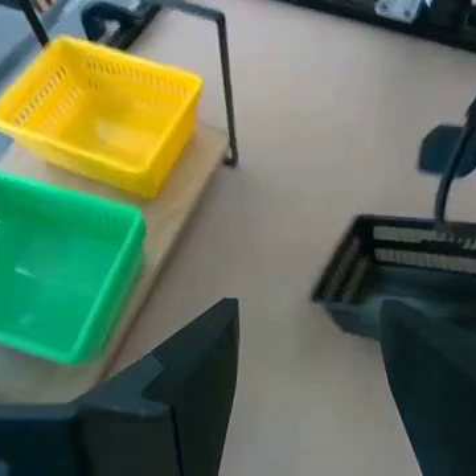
From the tips of the fingers, how far is it to the black basket at <467, 278>, in mm? No need to be exact. Format: JSON
Answer: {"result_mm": 306}
From the tips of the fingers, how far is it to the green basket at <13, 265>, in mm? No need to be exact. Format: JSON
Answer: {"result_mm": 339}
From the tips of the fingers, how far is it to the yellow basket at <99, 106>, in mm? No need to be exact. Format: JSON
Answer: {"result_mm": 405}
